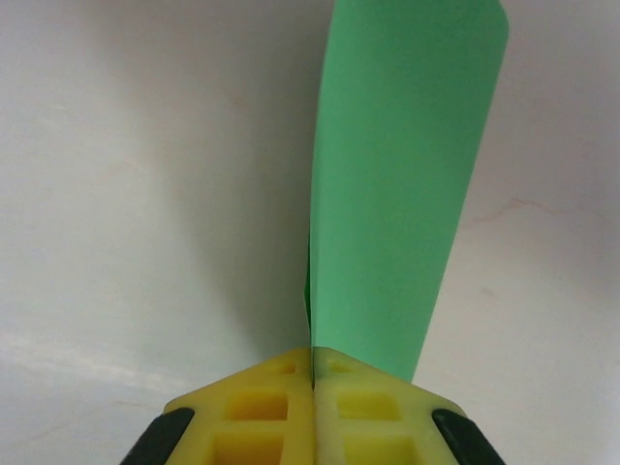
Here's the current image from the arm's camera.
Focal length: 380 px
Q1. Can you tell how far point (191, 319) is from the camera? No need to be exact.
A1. Estimated at 130 millimetres.

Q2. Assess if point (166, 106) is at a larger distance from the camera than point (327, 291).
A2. no

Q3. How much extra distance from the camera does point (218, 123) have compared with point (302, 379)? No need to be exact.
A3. 52 millimetres.

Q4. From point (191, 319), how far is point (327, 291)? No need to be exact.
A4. Looks like 50 millimetres.

